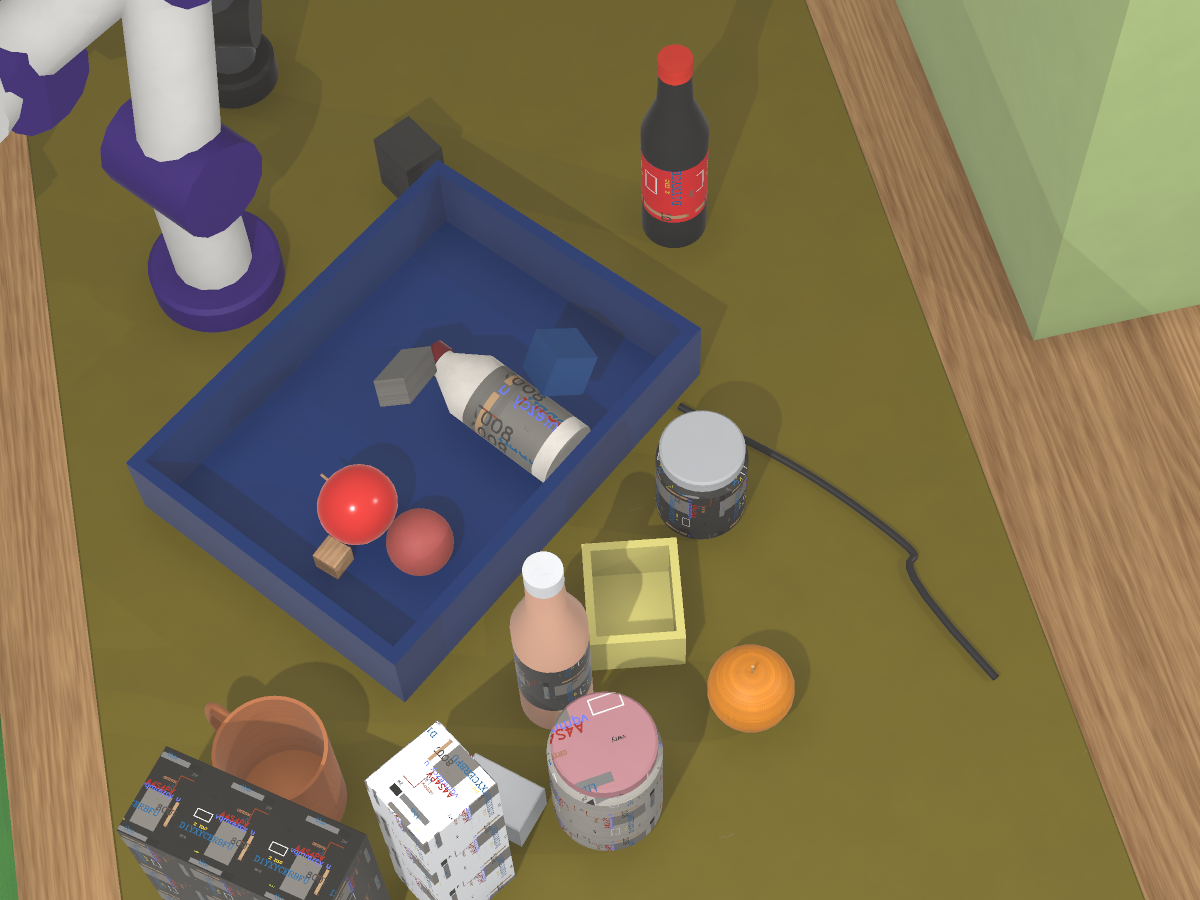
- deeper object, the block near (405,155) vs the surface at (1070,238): The surface at (1070,238)
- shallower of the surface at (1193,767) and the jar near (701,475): The jar near (701,475)
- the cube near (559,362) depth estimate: 6 feet
